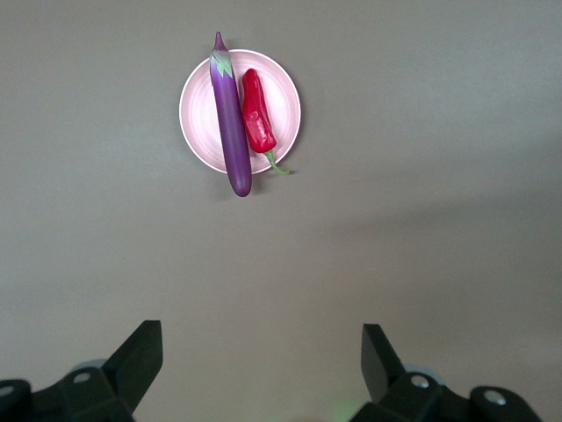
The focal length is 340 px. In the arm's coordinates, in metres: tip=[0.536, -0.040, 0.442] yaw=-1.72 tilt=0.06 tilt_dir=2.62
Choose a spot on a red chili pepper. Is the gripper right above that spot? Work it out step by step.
Red chili pepper: at (255, 110)
Spot straight below the gripper: (283, 214)
Gap right in the image: about -0.039 m
Gap up in the image: about 0.171 m
Image right, in the arm's axes = (cos(yaw), sin(yaw)) = (cos(-1.72), sin(-1.72)) = (-0.149, -0.989)
Image up, in the arm's axes = (-sin(yaw), cos(yaw)) = (0.989, -0.149)
Move = gap right * image right + gap up * image up = -0.039 * (-0.149, -0.989) + 0.171 * (0.989, -0.149) = (0.175, 0.013) m
Goal = tip + move = (0.536, -0.040) + (0.175, 0.013) = (0.711, -0.027) m
Distance to move = sqrt(0.175^2 + 0.013^2) = 0.175 m
Lined up (within 0.02 m)? 0.175 >= 0.02, so no
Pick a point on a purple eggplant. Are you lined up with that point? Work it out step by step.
Purple eggplant: at (231, 122)
Spot straight below the gripper: (283, 214)
Gap right in the image: about -0.074 m
Gap up in the image: about 0.152 m
Image right, in the arm's axes = (cos(yaw), sin(yaw)) = (cos(-1.72), sin(-1.72)) = (-0.149, -0.989)
Image up, in the arm's axes = (-sin(yaw), cos(yaw)) = (0.989, -0.149)
Move = gap right * image right + gap up * image up = -0.074 * (-0.149, -0.989) + 0.152 * (0.989, -0.149) = (0.161, 0.051) m
Goal = tip + move = (0.536, -0.040) + (0.161, 0.051) = (0.697, 0.011) m
Distance to move = sqrt(0.161^2 + 0.051^2) = 0.169 m
Lined up (within 0.02 m)? 0.169 >= 0.02, so no
